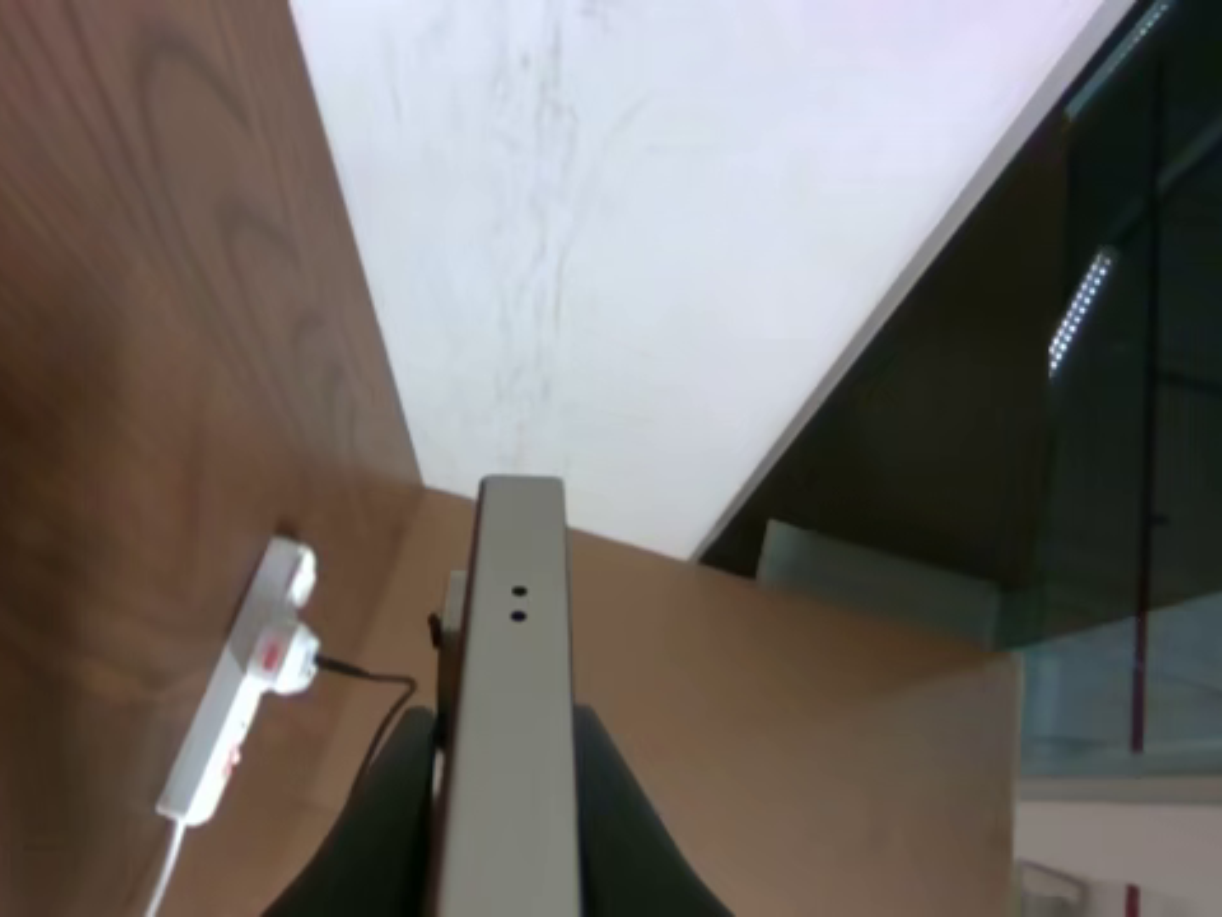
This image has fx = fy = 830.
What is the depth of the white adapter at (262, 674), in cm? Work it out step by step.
Real size ≈ 20.6 cm
Edge pixels: (199, 824), (312, 556)
Size in the image = √((312 − 199)² + (824 − 556)²) = 291 px
Distance = focal length × real size ÷ size in the image = 830 × 20.6 ÷ 291 = 58.8 cm
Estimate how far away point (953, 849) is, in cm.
89.8
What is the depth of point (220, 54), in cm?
38.8
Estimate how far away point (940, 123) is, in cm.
38.8
